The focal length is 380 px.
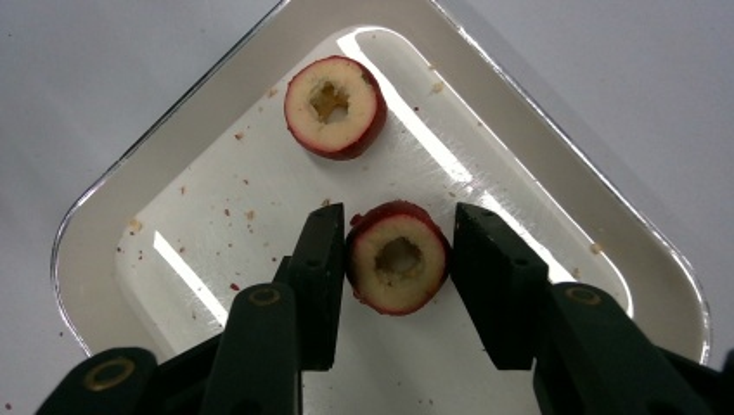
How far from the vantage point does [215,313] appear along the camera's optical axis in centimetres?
12.8

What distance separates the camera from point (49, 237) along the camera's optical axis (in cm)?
14.4

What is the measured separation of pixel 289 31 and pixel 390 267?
79 millimetres

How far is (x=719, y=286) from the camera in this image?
10.5cm

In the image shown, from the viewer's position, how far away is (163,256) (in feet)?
0.432

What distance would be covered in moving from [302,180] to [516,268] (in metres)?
0.076

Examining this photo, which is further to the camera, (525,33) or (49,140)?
(49,140)

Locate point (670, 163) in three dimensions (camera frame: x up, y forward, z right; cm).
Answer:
(1.3, 10.7, 8.8)

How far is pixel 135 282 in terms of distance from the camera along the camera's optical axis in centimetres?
13.3

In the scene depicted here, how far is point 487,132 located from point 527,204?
2.5cm

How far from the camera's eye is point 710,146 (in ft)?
0.347

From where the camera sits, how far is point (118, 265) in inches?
5.29

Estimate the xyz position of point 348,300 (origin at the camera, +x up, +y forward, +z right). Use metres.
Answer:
(-0.029, 0.120, -0.005)

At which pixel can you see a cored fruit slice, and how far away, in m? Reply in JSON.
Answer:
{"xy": [399, 263], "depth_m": 0.100}

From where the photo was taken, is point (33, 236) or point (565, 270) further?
point (33, 236)

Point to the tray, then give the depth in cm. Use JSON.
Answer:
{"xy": [104, 260], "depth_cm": 13.2}

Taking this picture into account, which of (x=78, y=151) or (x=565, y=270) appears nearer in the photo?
(x=565, y=270)

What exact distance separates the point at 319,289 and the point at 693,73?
0.399 ft

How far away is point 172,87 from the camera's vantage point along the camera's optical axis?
13.6cm
